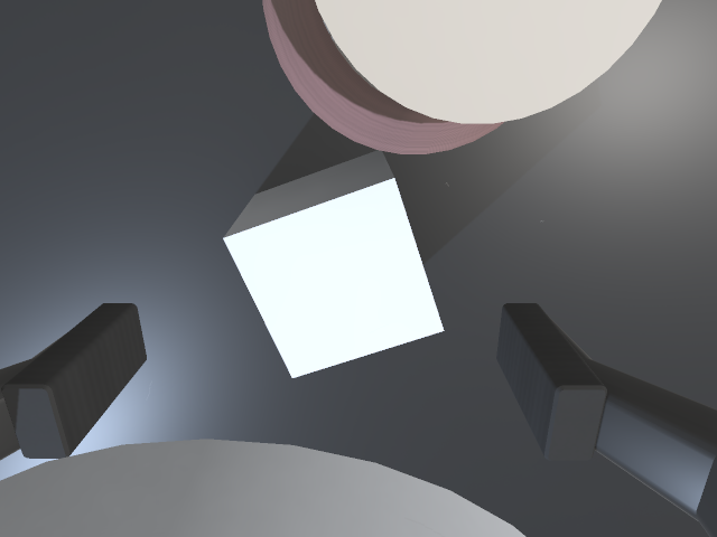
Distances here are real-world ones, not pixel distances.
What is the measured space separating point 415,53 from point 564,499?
254 mm

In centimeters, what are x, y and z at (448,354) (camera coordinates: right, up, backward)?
(3.8, -3.6, -19.7)

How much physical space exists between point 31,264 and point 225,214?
0.077 meters

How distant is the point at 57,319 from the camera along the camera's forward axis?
18.6cm

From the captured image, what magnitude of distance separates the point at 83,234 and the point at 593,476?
24.9 centimetres

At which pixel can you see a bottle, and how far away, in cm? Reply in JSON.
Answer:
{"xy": [445, 62], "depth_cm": 3.9}

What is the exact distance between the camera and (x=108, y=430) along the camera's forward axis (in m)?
0.208

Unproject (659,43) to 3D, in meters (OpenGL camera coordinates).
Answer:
(0.098, 0.074, -0.153)

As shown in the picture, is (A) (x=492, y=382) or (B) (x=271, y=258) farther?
(A) (x=492, y=382)

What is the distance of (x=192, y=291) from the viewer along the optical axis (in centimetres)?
18.3

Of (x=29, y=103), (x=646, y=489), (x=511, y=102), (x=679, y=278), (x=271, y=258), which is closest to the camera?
(x=511, y=102)

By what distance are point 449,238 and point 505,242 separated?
22mm

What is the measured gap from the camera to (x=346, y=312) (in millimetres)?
134

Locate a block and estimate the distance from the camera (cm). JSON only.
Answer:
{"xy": [334, 265], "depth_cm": 12.8}

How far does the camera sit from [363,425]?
211 millimetres

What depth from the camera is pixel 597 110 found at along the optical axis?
0.161 metres

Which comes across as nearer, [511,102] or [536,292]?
[511,102]

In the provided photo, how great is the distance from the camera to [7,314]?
18.5cm

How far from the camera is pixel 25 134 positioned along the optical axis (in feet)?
0.520
